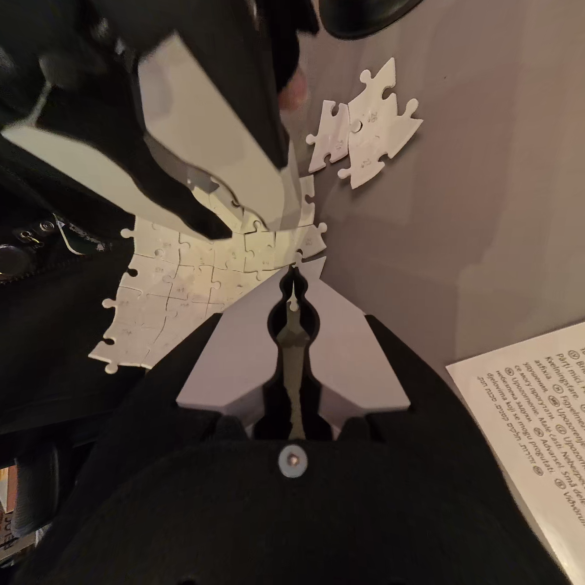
(1) How far does the camera sit from the grey worktop at (474, 221)?
Solution: 4.1 inches.
(2) I'm checking: the white printed leaflet at (522, 427) further than 3 inches from the camera? (Y/N)
Solution: Y.
(3) which of pixel (412, 84) and pixel (410, 391) does the camera see from farther away
Solution: Pixel (412, 84).
(4) Could you tell me how far apart pixel (412, 84) and the grey worktop at (474, 221) really are?
Solution: 3.1 inches.
